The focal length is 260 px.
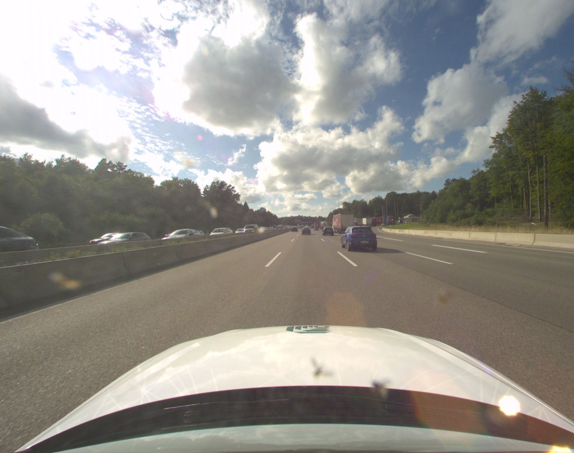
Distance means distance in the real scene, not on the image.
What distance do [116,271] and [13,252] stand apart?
2284mm

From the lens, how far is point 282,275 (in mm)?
8370

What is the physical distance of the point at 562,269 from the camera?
7.90 meters

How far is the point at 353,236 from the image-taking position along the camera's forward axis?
14446 mm

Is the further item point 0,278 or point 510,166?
point 510,166

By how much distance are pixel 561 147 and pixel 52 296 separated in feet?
163

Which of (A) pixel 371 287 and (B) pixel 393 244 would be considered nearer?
(A) pixel 371 287

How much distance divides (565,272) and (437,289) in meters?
5.16

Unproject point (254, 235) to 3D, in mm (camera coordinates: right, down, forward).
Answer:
(-3667, 1010, 31485)

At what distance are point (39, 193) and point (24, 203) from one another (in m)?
5.16

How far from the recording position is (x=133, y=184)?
72.7 metres

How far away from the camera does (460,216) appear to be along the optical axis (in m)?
61.1

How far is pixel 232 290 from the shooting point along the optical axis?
657cm

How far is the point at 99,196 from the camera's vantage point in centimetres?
5800

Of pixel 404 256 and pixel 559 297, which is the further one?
pixel 404 256

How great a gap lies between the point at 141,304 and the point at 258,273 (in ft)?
12.9

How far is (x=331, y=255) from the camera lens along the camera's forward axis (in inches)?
540

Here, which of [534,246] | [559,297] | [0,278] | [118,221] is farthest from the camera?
[118,221]

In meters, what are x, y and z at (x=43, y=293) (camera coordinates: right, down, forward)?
(-5.35, 1.47, 6.25)

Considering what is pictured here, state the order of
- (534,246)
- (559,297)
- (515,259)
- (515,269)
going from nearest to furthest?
1. (559,297)
2. (515,269)
3. (515,259)
4. (534,246)

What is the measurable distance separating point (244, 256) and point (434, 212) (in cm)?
7284

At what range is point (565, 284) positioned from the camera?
601cm

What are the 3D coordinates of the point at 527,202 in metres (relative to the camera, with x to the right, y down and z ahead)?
(69.95, -6.96, 72.13)
